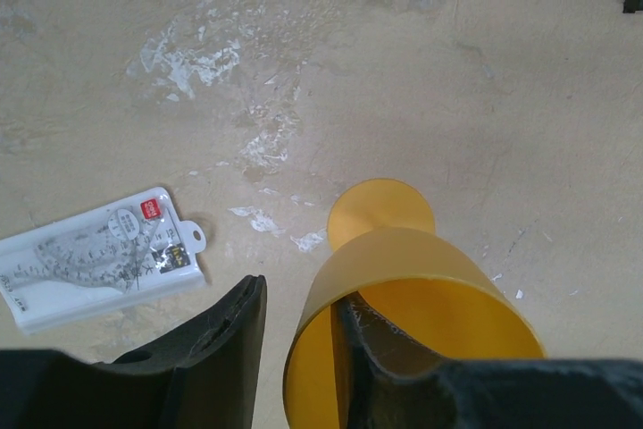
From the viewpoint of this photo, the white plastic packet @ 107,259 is 298 millimetres away.
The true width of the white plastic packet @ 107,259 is 82 millimetres.
